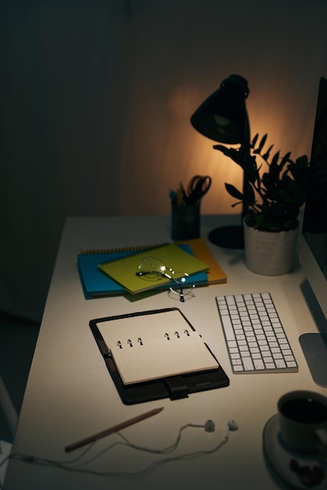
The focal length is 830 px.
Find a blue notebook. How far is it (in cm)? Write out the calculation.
Position in the image: (106, 282)
Opposite edges: (79, 273), (204, 272)
Size in pixels = sqrt((204 - 79)**2 + (273 - 272)**2) = 125 px
Actual size ~ 27.0 cm
Depth = focal length * actual size / size in pixels = 830 * 27.0 / 125 = 179.3 cm
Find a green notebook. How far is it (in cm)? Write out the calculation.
Position in the image: (159, 253)
Opposite edges: (102, 272), (206, 264)
Size in pixels = sqrt((206 - 102)**2 + (272 - 264)**2) = 104 px
Actual size ~ 22.9 cm
Depth = focal length * actual size / size in pixels = 830 * 22.9 / 104 = 182.8 cm
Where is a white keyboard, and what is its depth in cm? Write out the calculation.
Position in the image: (255, 334)
Opposite edges: (231, 295), (278, 372)
Size in pixels = sqrt((278 - 231)**2 + (372 - 295)**2) = 90 px
Actual size ~ 17.2 cm
Depth = focal length * actual size / size in pixels = 830 * 17.2 / 90 = 158.6 cm
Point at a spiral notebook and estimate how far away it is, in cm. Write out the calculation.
Position in the image: (156, 354)
Opposite edges: (93, 334), (228, 380)
Size in pixels = sqrt((228 - 93)**2 + (380 - 334)**2) = 143 px
Actual size ~ 26.0 cm
Depth = focal length * actual size / size in pixels = 830 * 26.0 / 143 = 150.9 cm
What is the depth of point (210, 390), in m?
1.457
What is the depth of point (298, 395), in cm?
133.4
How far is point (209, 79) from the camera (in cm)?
243.8
